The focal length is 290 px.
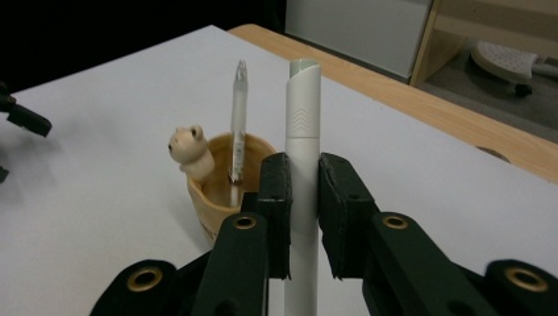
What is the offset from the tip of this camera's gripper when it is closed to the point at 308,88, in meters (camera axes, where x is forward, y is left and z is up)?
(-0.016, -0.001, 0.030)

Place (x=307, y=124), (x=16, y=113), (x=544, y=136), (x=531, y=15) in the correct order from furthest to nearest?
(x=544, y=136), (x=531, y=15), (x=16, y=113), (x=307, y=124)

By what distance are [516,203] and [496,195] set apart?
0.016 meters

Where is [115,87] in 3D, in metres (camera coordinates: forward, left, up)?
(0.448, 0.257, 0.111)

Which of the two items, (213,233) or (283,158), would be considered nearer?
(283,158)

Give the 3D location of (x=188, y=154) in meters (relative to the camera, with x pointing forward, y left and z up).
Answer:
(0.194, 0.061, 0.002)

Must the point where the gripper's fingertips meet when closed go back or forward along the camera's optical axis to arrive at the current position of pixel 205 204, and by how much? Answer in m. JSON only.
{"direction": "forward", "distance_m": 0.073}

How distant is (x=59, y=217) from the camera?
276 millimetres

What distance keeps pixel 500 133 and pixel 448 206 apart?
0.174 metres

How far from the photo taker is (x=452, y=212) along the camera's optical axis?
0.851 feet

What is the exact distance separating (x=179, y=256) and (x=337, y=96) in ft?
0.930

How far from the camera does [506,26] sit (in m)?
1.099

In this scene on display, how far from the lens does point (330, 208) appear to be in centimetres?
8.0

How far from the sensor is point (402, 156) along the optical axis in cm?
31.3

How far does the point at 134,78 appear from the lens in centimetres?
46.5

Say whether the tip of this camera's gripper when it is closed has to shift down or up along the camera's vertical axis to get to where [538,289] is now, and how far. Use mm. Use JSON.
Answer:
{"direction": "down", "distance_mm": 17}

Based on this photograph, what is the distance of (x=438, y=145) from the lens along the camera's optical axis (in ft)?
1.055

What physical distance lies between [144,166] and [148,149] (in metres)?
0.029

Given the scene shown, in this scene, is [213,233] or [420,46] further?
[420,46]

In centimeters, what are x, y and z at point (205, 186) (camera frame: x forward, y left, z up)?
(21.6, 5.5, -2.2)

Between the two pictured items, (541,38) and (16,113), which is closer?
(16,113)

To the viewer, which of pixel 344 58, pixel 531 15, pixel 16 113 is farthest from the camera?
pixel 344 58

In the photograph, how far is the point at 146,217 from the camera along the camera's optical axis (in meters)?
0.271

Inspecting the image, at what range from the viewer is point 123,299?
50 millimetres

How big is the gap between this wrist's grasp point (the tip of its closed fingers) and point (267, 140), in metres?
0.232

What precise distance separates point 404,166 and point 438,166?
0.116 feet

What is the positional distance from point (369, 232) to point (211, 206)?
5.20 inches
